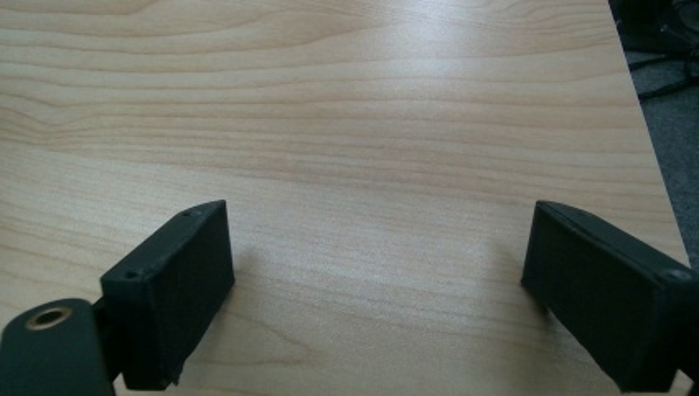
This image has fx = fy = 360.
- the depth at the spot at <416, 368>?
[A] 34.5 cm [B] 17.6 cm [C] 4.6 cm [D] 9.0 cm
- [D]
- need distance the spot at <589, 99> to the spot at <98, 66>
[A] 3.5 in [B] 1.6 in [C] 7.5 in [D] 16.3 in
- [C]
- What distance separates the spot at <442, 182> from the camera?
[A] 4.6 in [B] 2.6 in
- [A]
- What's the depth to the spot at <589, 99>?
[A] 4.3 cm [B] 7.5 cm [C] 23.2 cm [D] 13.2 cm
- [D]
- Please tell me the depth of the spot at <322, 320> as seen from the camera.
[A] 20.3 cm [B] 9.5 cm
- [B]
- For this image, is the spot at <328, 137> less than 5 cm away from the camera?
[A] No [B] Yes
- [A]
